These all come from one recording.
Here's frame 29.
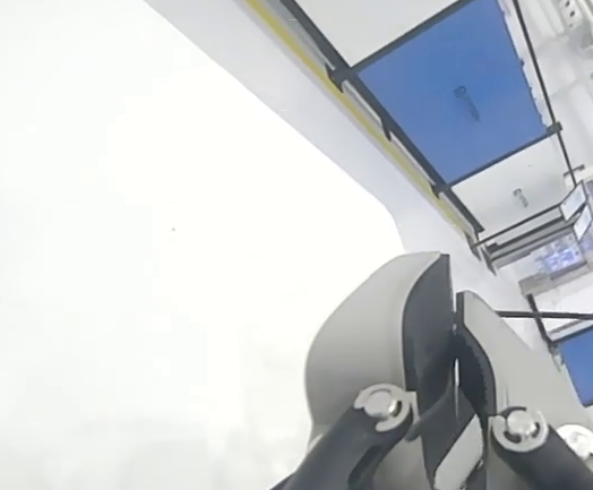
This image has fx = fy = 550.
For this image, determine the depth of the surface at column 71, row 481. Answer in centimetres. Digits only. 25.5
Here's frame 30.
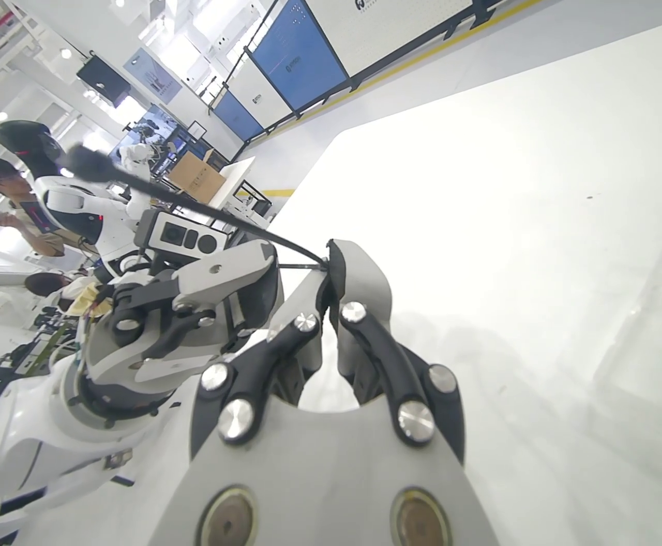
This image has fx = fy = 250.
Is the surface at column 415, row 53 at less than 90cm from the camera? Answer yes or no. no
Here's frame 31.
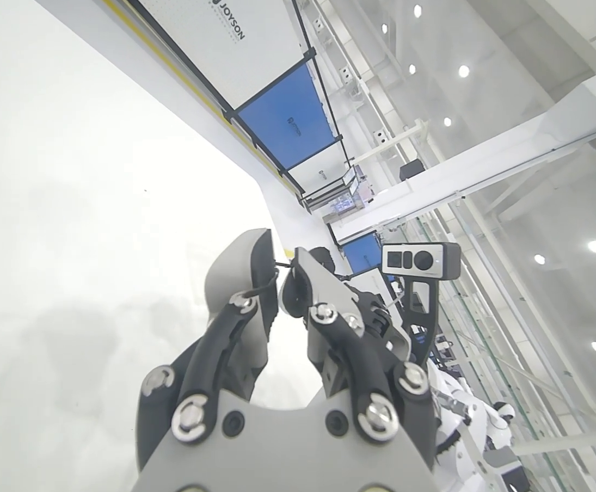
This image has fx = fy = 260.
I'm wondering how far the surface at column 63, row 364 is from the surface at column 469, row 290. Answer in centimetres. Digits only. 550.5
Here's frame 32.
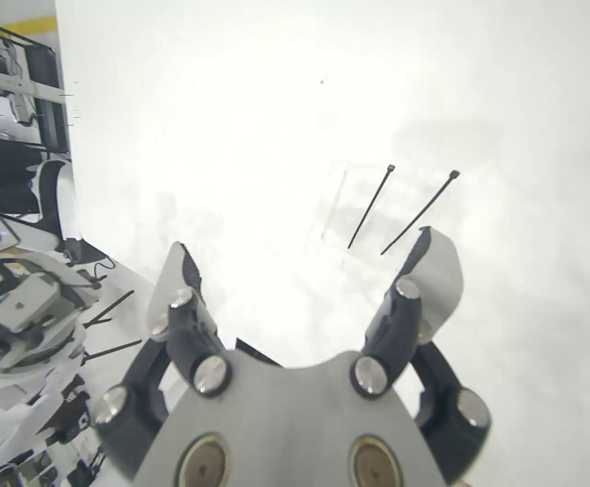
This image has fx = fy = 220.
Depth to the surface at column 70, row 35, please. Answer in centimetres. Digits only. 37.2
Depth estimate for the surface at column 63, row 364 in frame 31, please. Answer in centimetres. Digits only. 16.6
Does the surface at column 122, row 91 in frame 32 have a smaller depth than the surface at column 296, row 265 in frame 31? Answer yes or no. no
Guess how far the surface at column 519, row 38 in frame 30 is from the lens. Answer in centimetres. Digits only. 136.8
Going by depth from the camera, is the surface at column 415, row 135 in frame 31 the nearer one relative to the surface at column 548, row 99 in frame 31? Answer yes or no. no
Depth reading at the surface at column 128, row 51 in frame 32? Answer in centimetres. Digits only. 31.4
